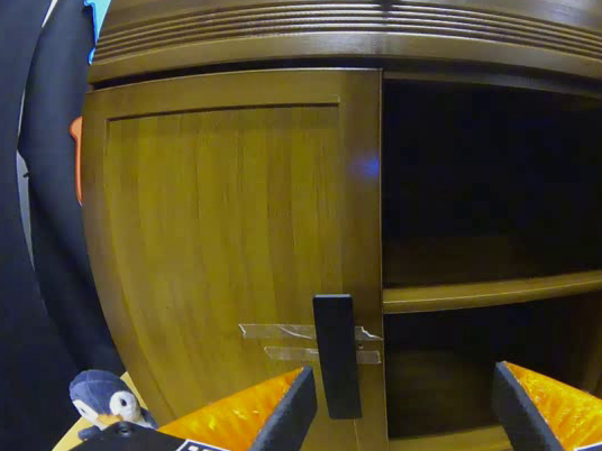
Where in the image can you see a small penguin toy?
(103, 401)

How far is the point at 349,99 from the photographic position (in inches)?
9.69

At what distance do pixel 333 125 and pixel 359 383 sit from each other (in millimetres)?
248

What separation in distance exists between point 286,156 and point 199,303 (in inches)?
6.15

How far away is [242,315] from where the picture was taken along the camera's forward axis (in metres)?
0.294

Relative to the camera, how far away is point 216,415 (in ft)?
0.350

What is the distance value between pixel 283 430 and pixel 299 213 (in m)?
0.186

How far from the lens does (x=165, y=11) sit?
244 mm

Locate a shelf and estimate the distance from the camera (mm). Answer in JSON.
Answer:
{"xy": [502, 291], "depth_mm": 256}

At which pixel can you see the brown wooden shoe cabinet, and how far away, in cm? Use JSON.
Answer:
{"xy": [373, 30], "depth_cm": 23.1}

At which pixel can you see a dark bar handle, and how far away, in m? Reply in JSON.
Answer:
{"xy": [336, 356], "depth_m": 0.264}

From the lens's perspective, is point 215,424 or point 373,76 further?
point 373,76

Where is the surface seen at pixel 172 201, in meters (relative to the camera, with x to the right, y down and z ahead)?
(-0.105, -0.020, 0.276)

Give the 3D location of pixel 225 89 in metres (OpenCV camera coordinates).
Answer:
(-0.064, -0.113, 0.252)

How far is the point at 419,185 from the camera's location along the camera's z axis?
51.7 cm

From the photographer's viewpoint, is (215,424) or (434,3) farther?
(434,3)

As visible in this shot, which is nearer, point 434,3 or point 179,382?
point 434,3

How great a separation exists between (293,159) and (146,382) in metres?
0.299

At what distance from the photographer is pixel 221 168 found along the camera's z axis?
0.879 feet

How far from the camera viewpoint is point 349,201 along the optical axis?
26.3 centimetres

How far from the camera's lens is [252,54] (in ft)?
0.796
